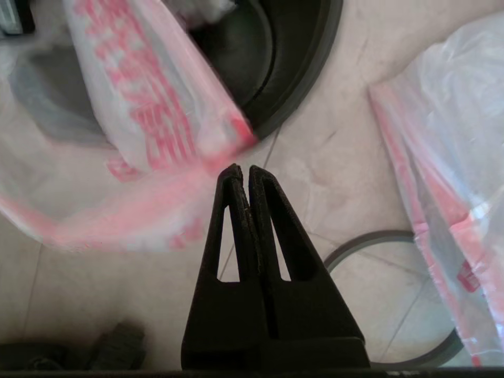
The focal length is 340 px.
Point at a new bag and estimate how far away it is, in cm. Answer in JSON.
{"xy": [476, 157], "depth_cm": 36.5}
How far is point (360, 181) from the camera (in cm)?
51.1
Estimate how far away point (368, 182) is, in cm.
51.0
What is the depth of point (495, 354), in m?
0.39
